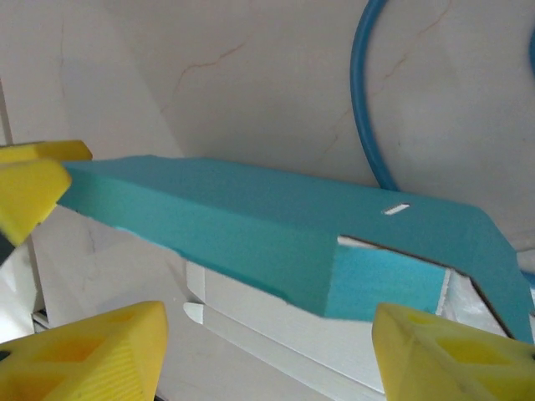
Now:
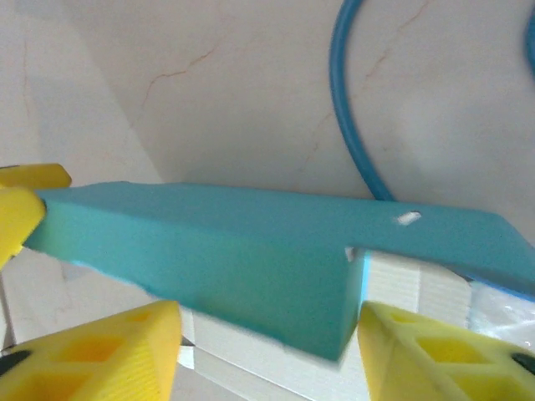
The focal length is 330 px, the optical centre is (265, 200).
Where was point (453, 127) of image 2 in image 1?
[460, 126]
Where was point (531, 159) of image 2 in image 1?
[527, 157]
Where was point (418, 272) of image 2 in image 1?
hidden
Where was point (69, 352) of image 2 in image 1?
on the gripper
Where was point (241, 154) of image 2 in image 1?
[265, 142]
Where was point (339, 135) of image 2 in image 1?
[356, 129]
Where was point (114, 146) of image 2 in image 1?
[145, 129]
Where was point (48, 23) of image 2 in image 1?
[85, 10]
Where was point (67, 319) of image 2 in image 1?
[94, 286]
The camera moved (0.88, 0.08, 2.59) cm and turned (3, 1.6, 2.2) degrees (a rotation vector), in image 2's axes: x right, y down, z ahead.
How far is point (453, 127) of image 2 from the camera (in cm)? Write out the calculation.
Match in image 1: (460, 126)
Lens distortion: small
Corrected for the turn = (460, 126) rotated by (-3, -1.6, -2.2) degrees = (443, 138)
Disparity in y = 138 - 127 = 11 px
Pixels from centre = 138 - 200 = -62 px
Depth = (focal length · move down - pixels from centre · move ahead) / disparity = (330 · 0.08 - (-62) · 2.59) / 11 = (26.4 - (-160.58)) / 11 = 186.98 / 11 = 17.0 cm
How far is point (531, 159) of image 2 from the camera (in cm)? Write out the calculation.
Match in image 1: (527, 157)
Lens distortion: small
Corrected for the turn = (527, 157) rotated by (-3, -1.6, -2.2) degrees = (509, 166)
Disparity in x = 509 - 531 = -22 px
Pixels from centre = 509 - 265 = 244 px
Depth = (focal length · move right - pixels from centre · move ahead) / disparity = (330 · 0.88 - 244 · 2.59) / (-22) = (290.4 - 631.96) / (-22) = -341.56 / (-22) = 15.5 cm
